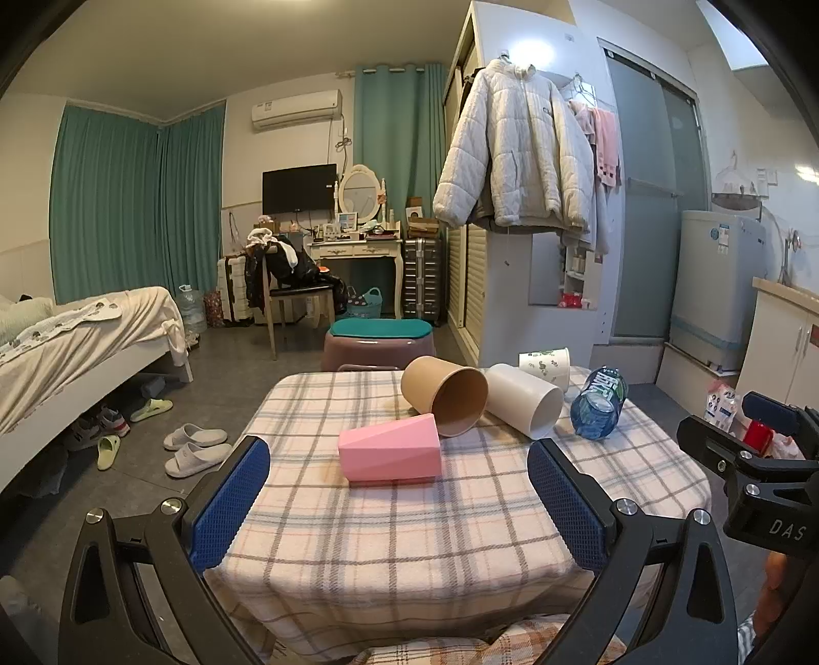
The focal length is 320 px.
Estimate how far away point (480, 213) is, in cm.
108.3
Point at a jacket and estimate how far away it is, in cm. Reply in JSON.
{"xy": [516, 120], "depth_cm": 90.1}
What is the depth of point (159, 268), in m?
2.834
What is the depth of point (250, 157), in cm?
244.9
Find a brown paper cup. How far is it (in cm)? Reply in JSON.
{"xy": [465, 400], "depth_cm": 40.9}
